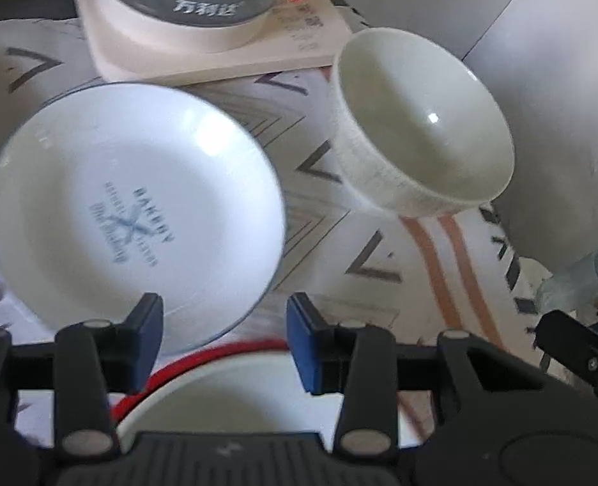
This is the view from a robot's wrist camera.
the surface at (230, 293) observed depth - 11 inches.
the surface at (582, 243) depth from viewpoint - 34 inches.
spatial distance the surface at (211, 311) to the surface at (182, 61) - 7 inches.
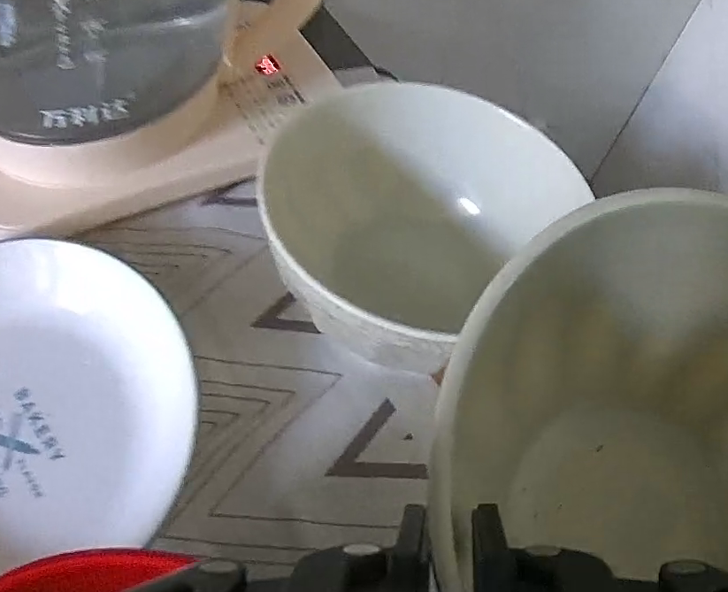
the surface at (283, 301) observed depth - 12 inches.
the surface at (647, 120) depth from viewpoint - 35 inches.
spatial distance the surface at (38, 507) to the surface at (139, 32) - 8 inches.
